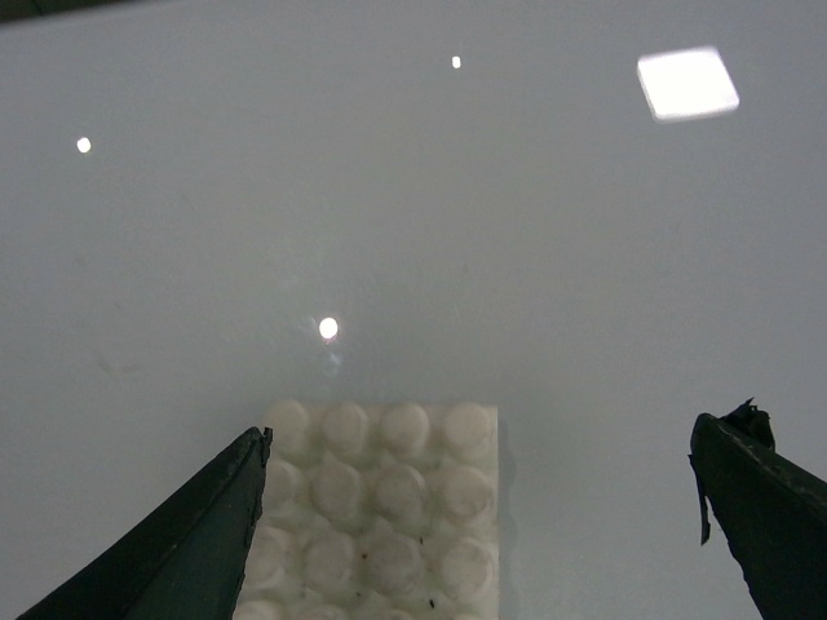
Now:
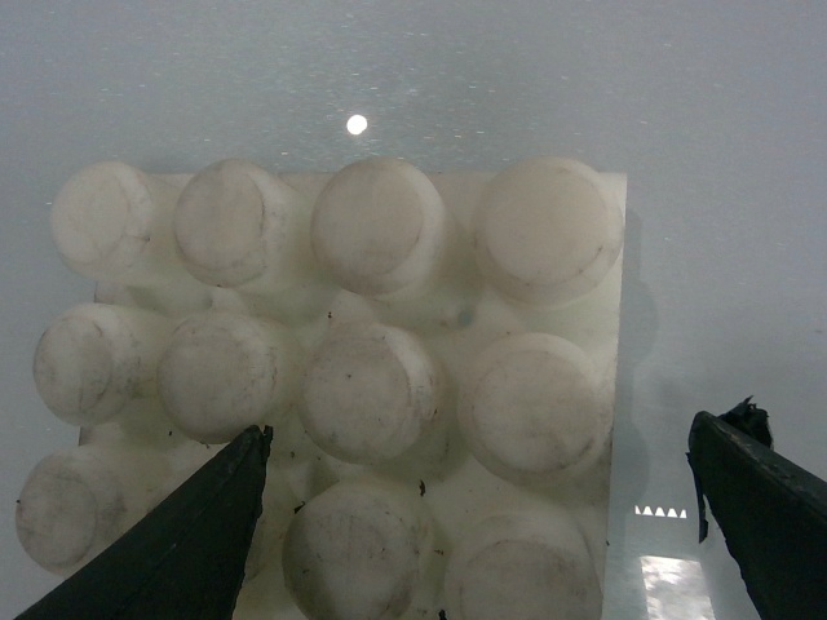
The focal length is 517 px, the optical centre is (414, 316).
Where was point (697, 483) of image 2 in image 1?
on the gripper
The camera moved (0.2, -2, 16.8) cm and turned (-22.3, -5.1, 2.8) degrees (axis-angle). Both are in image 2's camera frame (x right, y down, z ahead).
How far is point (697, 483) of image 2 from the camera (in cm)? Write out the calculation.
Match in image 1: it moves with the camera, so can't triangulate
Depth ≈ 10.5 cm
